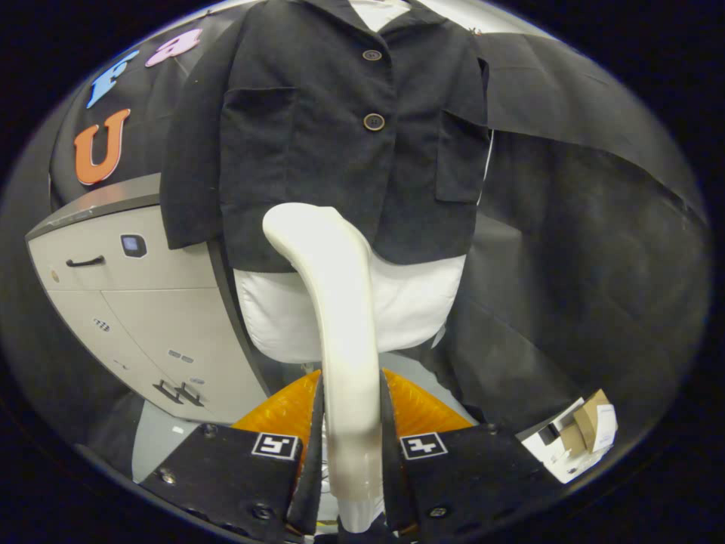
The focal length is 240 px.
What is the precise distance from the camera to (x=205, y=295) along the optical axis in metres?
0.337

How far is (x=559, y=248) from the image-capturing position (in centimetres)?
58.1

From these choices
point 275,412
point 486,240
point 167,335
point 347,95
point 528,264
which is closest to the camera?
point 275,412

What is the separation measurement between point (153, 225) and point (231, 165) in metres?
0.160

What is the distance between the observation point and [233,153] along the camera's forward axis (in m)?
0.207

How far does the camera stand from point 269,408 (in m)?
0.085

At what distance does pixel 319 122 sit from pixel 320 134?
1.8 centimetres

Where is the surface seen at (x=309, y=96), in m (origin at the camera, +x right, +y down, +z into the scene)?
(-0.055, -0.218, 0.189)

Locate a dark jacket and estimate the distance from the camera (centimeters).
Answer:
(349, 128), 22.1 centimeters

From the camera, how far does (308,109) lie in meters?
0.199

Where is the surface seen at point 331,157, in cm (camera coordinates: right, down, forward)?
(-3.2, -14.2, 23.5)

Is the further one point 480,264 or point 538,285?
point 480,264

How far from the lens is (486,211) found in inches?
34.20

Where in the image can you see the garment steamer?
[338,302]

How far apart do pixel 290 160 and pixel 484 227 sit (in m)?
0.882

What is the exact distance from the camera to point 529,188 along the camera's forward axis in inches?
25.39

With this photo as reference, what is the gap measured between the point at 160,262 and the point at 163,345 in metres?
0.250

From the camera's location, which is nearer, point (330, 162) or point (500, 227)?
point (330, 162)

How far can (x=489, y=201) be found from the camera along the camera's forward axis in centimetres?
84.0

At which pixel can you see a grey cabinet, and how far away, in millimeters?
(152,302), 304 millimeters

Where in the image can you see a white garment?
(409, 302)
